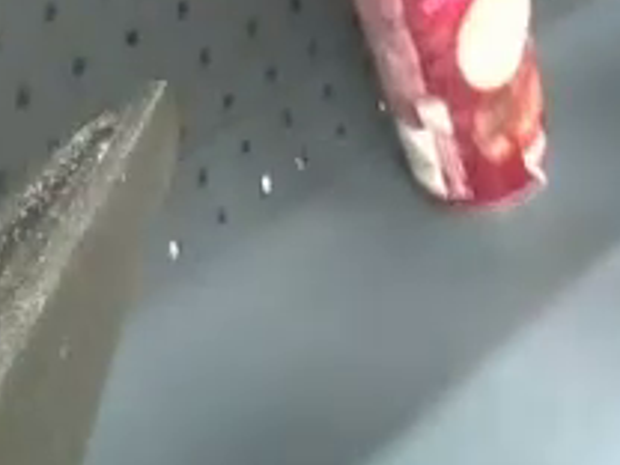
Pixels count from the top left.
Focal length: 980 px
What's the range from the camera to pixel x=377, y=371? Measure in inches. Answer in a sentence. Pixel x=377, y=371 has a depth from the camera of 15.2 in.
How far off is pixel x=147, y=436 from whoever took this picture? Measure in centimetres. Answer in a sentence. Relative to the camera, pixel x=147, y=436 sits at a depth of 39.6 cm.
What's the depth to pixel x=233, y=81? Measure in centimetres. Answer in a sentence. Pixel x=233, y=81 lies at roughly 44.6 cm from the camera.
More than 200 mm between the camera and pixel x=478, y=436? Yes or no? yes
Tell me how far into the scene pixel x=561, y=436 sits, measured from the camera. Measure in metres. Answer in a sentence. In camera coordinates, pixel x=561, y=436 has a depth of 0.341 m.
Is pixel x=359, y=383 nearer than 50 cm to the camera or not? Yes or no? yes
